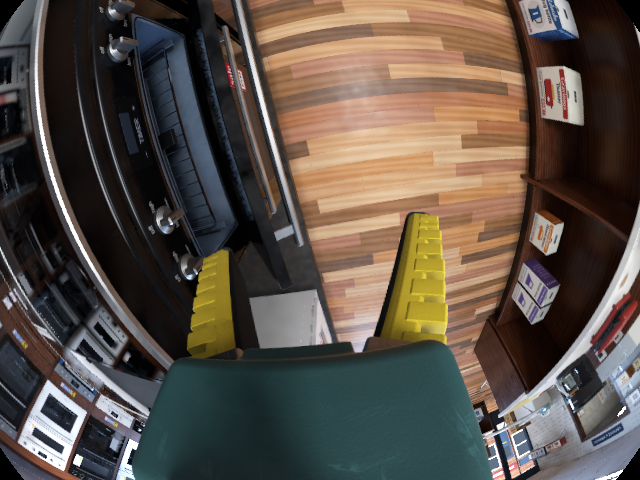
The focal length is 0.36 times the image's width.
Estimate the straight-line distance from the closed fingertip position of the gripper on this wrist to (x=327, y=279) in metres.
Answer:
1.24

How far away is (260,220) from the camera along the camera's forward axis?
0.31 metres

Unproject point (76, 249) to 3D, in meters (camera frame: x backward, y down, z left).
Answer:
(-0.112, 0.008, 0.201)

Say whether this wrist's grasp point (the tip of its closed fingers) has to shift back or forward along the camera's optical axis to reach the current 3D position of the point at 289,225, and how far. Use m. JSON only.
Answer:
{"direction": "forward", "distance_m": 0.222}

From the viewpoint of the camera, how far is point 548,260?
111.4 centimetres

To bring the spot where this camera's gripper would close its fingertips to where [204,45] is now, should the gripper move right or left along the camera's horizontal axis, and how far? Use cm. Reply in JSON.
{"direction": "left", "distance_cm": 14.5}

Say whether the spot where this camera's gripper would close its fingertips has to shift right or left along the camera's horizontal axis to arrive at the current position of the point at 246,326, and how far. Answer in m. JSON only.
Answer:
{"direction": "left", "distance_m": 0.031}

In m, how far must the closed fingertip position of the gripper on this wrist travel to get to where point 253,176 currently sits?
0.19

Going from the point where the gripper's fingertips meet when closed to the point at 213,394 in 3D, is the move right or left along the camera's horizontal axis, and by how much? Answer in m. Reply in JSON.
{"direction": "left", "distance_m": 0.024}

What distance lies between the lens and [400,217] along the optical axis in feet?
3.78

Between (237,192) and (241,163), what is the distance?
181 mm

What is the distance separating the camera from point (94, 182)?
0.14 meters

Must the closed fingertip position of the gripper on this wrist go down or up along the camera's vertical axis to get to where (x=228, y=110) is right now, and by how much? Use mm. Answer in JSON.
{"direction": "up", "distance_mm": 165}

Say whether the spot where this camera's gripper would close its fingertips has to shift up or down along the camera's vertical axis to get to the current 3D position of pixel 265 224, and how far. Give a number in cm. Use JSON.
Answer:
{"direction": "up", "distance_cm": 2.8}

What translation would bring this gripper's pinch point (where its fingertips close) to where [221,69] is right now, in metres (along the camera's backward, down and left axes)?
(-0.070, -0.216, 0.120)

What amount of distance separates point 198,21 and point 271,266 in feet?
1.28

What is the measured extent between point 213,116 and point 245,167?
0.649ft

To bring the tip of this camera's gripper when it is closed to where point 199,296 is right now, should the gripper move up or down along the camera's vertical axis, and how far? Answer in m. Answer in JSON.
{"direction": "down", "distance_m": 0.020}

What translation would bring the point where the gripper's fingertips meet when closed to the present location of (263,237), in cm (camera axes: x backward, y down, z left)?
(-17.7, -1.0, 7.9)

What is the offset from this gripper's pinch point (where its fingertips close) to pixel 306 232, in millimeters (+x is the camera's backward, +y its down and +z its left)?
(-1020, -44, 67)
